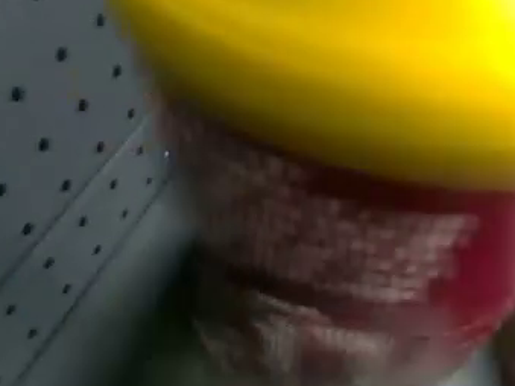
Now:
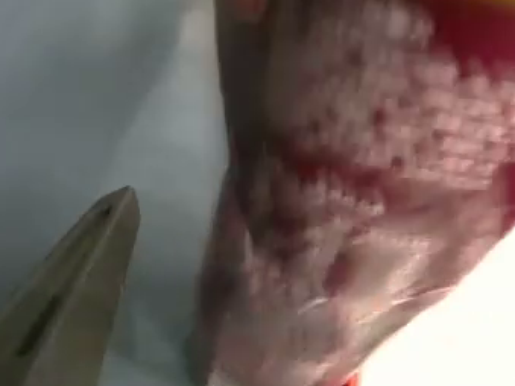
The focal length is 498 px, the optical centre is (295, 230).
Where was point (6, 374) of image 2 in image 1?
on the gripper
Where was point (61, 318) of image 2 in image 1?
on the gripper
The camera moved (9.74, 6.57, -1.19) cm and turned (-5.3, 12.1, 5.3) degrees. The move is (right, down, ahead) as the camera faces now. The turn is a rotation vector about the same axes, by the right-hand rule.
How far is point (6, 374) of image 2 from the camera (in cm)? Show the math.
In image 1: it moves with the camera, so can't triangulate
Depth ~ 7.2 cm
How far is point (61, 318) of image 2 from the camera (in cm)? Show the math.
In image 1: it moves with the camera, so can't triangulate
Depth ~ 8.3 cm
